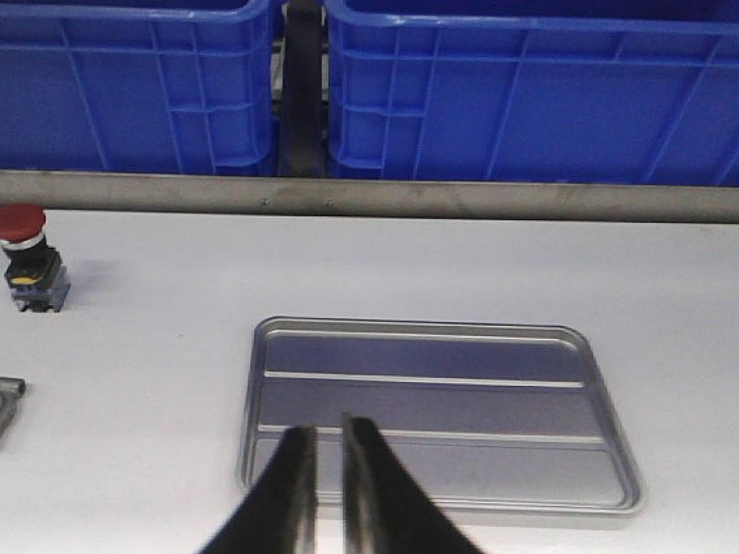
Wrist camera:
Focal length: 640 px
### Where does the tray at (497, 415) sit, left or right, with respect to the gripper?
Right.

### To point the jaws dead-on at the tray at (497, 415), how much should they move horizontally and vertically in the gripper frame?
11.1 centimetres right, 14.8 centimetres down.

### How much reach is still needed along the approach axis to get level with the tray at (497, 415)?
26.6 centimetres.

